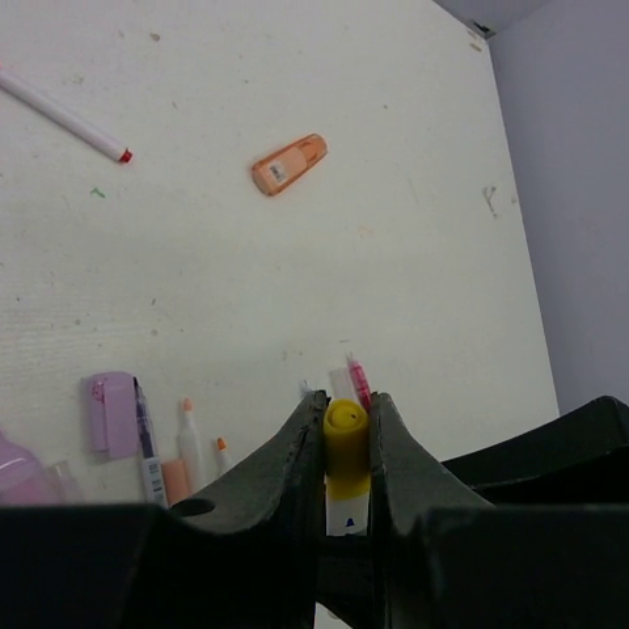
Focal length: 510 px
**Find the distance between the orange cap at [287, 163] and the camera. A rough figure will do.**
39 cm

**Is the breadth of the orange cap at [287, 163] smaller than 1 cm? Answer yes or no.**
no

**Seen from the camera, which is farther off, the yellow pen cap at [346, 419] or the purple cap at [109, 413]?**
the purple cap

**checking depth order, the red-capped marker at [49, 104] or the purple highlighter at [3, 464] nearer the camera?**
the purple highlighter

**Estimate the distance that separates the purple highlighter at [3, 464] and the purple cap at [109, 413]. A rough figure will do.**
5 cm

